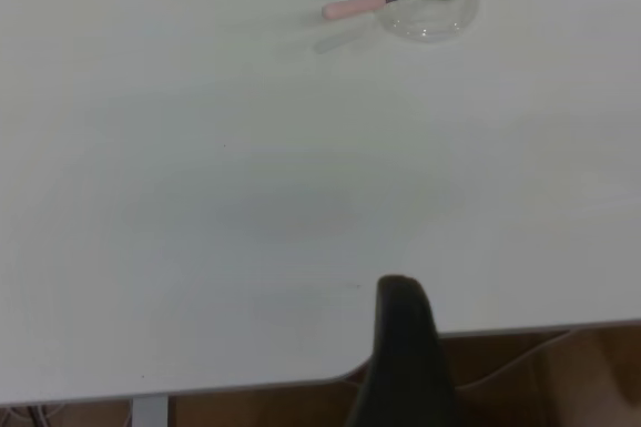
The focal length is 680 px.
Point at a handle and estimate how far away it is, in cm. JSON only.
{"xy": [338, 10], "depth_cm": 57.0}
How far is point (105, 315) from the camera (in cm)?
46.0
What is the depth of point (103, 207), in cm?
49.5
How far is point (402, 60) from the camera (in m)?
0.549
